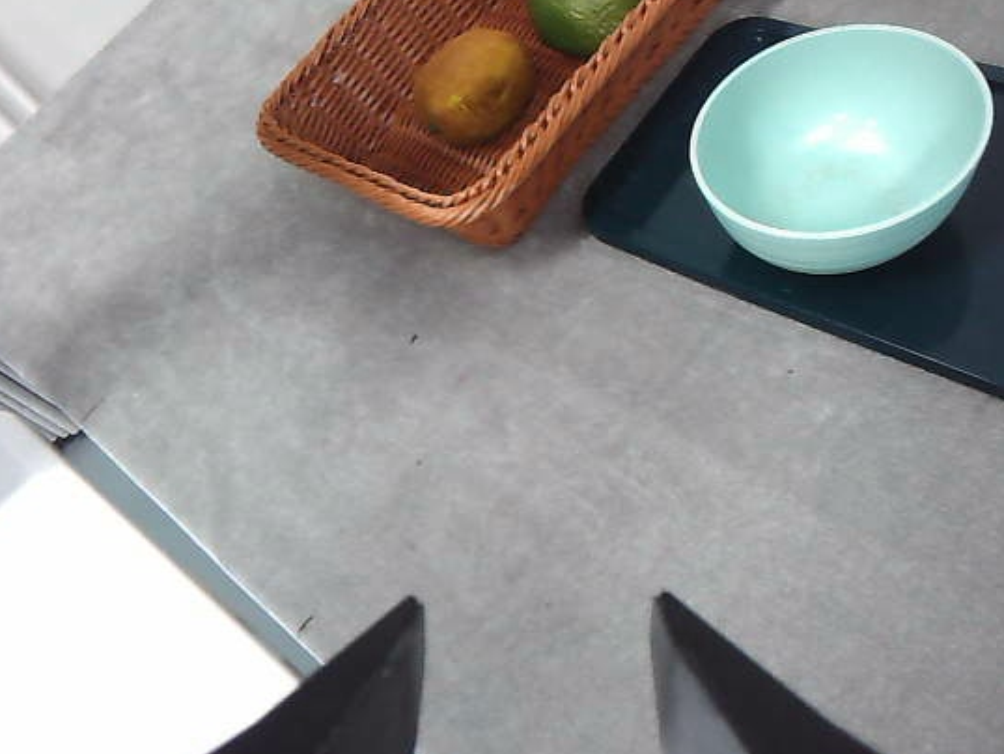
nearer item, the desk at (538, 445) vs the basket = the desk
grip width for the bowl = 11.8 centimetres
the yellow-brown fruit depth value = 45.9 centimetres
